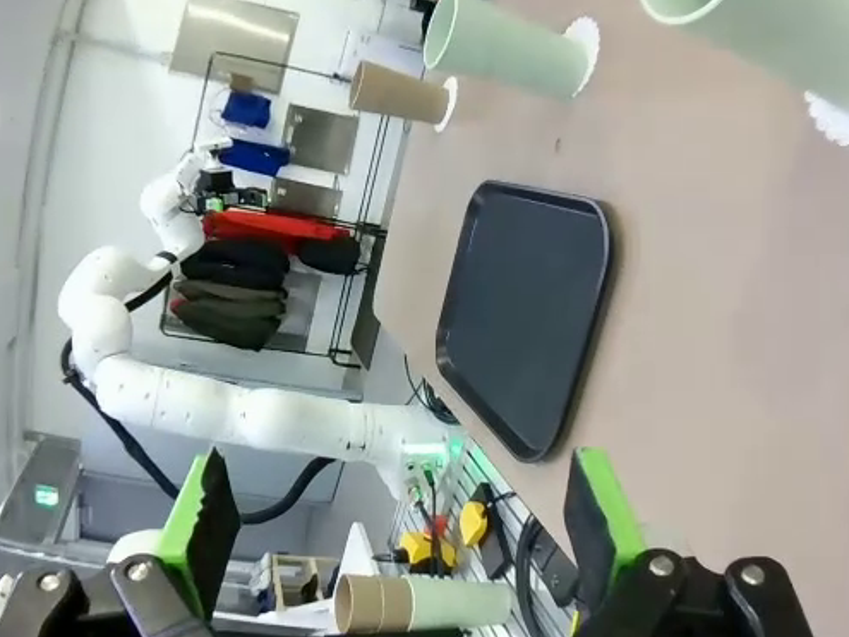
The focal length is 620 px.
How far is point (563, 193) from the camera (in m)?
0.612
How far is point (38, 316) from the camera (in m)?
4.075
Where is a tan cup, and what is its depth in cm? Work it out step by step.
Location: (383, 91)
Edge pixels: (393, 116), (406, 75)
Apparent span = √((406 − 393)² + (116 − 75)²) = 43 px
Real span ≈ 7.2 cm
Distance = focal length × real span / apparent span = 620 × 7.2 / 43 = 103.8 cm
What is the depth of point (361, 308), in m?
4.665
